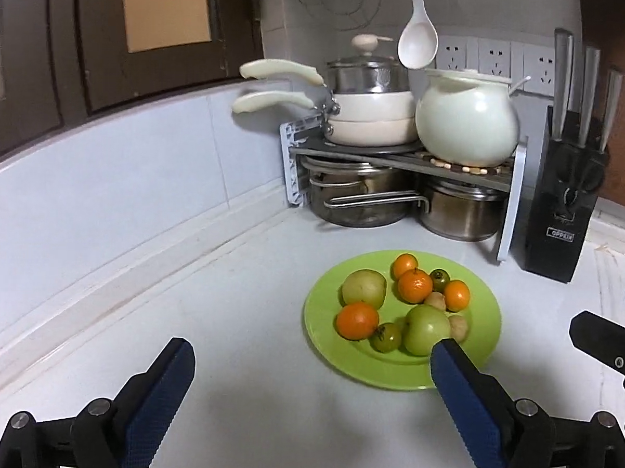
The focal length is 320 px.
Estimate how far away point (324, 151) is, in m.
0.485
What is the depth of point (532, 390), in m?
0.233
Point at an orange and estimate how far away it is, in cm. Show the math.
Position in the image: (357, 319)
Edges: (335, 327), (379, 316)
Size in the image = sqrt((379 - 335)**2 + (327 - 316)**2) = 45 px
Physical size ~ 4.4 cm
Depth = focal length * physical size / size in the image = 320 * 4.4 / 45 = 31.3 cm
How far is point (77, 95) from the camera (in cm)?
31.7
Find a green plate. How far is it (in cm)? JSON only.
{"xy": [401, 371], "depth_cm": 26.8}
